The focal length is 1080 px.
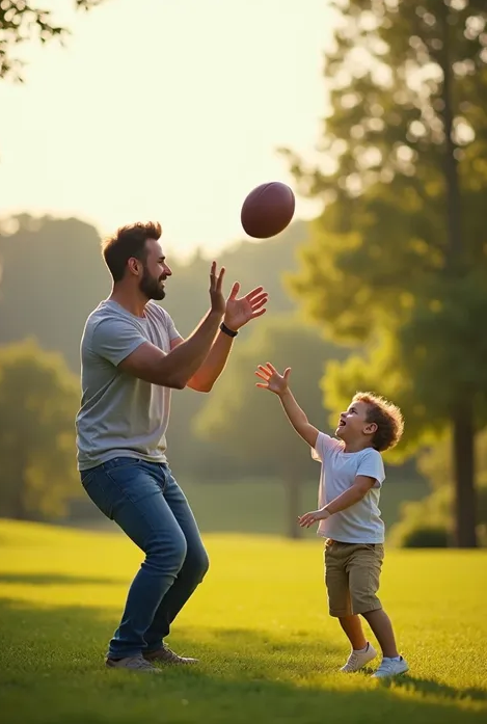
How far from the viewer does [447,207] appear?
25412 mm

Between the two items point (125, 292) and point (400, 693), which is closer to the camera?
point (400, 693)

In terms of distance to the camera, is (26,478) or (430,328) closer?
(430,328)

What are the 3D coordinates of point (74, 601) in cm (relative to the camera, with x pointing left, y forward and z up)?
(188, 1205, -267)

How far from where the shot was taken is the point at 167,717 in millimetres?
4373

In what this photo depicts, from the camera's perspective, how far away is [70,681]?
522 cm

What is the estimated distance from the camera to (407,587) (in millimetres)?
14498

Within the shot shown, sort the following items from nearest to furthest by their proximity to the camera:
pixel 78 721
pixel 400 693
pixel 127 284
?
pixel 78 721, pixel 400 693, pixel 127 284

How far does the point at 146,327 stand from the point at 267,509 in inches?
2275

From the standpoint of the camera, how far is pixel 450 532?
96.3 ft

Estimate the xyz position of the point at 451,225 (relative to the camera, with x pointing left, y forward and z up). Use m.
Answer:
(-4.82, 25.19, 3.16)

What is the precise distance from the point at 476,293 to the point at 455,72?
5.55 metres

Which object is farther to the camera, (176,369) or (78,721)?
(176,369)

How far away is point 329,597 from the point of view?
248 inches

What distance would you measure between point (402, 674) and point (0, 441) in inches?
1699

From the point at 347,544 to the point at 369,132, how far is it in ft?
66.7

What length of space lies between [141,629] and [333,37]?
22693 mm

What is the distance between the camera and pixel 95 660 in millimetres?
6264

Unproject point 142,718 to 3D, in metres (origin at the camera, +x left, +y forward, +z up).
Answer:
(0.40, 4.35, -1.43)

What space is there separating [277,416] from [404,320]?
112ft

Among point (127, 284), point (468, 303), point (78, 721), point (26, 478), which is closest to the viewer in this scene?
point (78, 721)

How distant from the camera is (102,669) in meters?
5.67

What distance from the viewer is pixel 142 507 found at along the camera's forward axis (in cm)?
569
